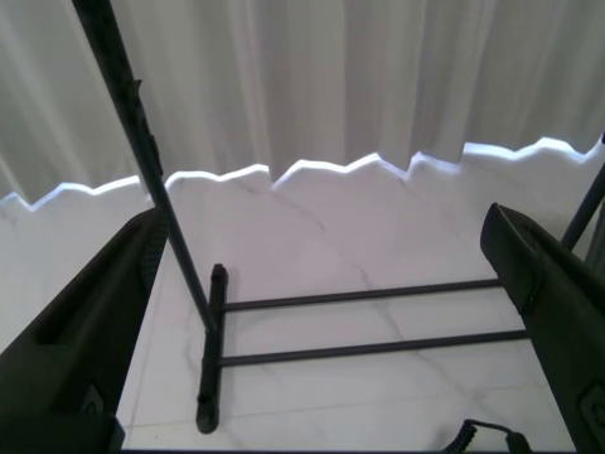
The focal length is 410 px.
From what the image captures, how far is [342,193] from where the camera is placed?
1.288m

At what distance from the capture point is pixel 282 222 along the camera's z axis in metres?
1.205

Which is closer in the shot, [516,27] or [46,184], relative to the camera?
[516,27]

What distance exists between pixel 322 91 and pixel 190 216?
55.0cm

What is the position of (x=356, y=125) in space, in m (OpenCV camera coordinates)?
(0.173, -0.322, 1.288)

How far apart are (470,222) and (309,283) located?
504 mm

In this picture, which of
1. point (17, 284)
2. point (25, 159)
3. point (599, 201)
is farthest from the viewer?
point (25, 159)

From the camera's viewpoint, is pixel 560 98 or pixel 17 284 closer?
pixel 17 284

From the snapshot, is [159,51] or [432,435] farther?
[159,51]

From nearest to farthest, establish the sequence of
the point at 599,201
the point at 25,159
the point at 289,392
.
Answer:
the point at 599,201 → the point at 289,392 → the point at 25,159

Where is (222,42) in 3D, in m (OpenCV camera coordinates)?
(-0.216, -0.504, 1.095)

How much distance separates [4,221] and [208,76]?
82.3cm

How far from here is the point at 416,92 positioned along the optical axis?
46.98 inches

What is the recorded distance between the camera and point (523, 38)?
1.145m

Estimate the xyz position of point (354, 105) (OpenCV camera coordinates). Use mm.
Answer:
(163, -372, 1241)

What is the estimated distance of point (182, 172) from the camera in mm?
1373

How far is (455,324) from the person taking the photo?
0.920 m

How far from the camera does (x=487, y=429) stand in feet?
2.477

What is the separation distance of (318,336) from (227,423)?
0.265 m

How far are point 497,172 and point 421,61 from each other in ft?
1.480

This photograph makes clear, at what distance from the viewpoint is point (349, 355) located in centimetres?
88.0

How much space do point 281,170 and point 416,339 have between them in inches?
27.43

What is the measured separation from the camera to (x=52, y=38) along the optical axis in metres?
1.044
